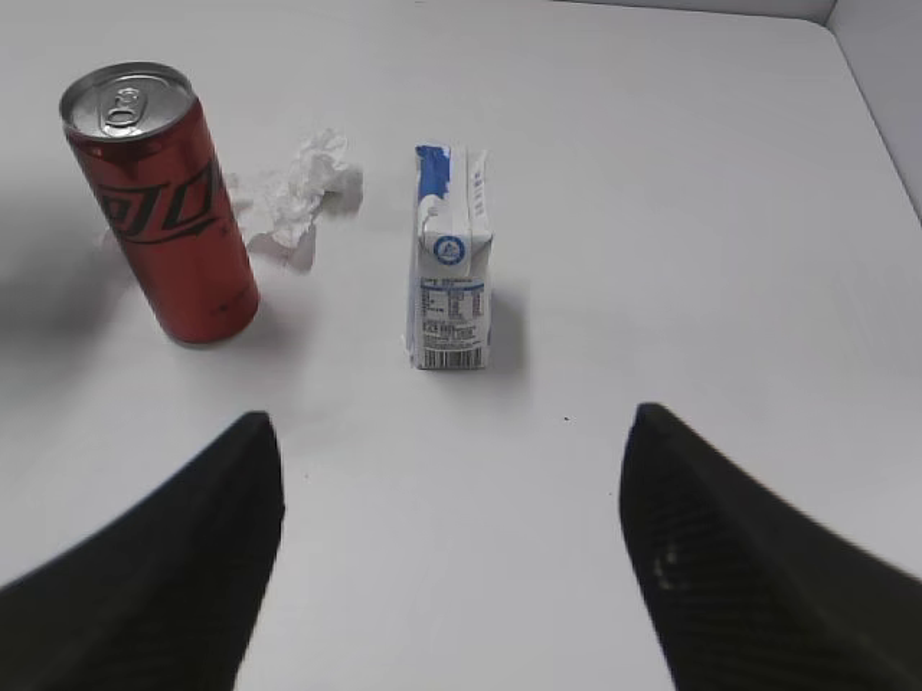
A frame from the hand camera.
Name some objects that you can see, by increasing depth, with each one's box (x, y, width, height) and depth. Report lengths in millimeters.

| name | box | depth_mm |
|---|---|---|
| red soda can | [61, 62, 198, 282] | 284 |
| white blue carton | [406, 145, 87, 225] | 331 |
| crumpled white tissue | [225, 130, 137, 142] | 420 |

